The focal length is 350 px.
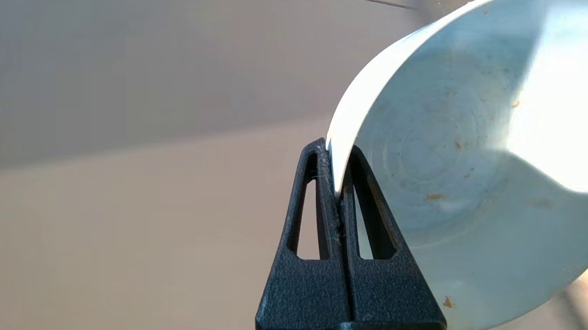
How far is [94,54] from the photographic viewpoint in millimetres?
310

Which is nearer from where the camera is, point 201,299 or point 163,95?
point 201,299

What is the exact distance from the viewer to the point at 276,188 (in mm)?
348

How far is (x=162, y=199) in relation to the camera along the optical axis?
28.8 centimetres

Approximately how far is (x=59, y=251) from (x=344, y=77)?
37.1 cm

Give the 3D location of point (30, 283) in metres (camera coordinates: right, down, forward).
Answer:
(-0.169, 0.076, 0.224)

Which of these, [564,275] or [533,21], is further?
[564,275]

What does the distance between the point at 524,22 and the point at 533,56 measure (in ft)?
0.078

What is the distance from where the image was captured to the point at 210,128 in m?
0.339

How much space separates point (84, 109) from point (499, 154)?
0.980 feet

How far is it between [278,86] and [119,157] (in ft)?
0.627

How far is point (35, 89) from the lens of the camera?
273 millimetres

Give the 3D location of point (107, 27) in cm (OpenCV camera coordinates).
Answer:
(-17.2, -12.7, 32.6)

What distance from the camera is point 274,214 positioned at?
0.334 meters

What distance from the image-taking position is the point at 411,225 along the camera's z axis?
0.599 ft

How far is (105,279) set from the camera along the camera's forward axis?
0.245 meters

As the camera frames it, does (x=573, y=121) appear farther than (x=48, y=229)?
No
